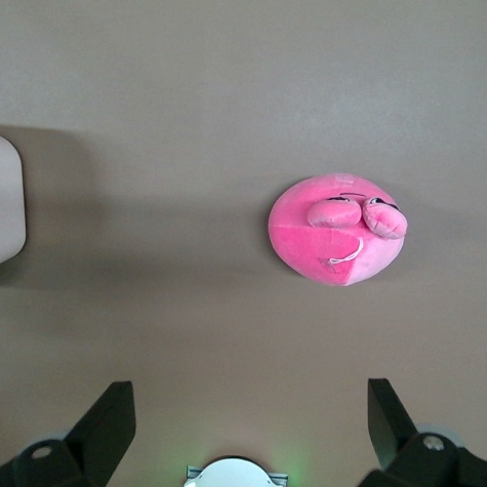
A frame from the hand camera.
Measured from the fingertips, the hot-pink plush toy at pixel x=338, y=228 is 12.0 inches away.
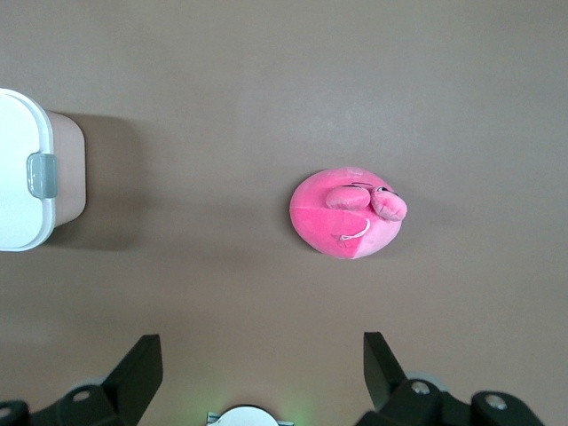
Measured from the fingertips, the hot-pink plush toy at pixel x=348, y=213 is 14.1 inches away.
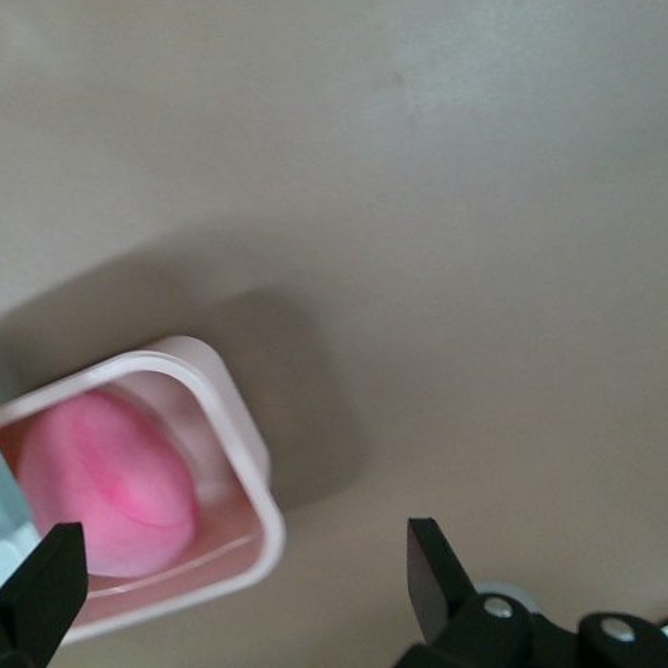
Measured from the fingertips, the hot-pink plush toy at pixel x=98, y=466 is 14.3 inches away.
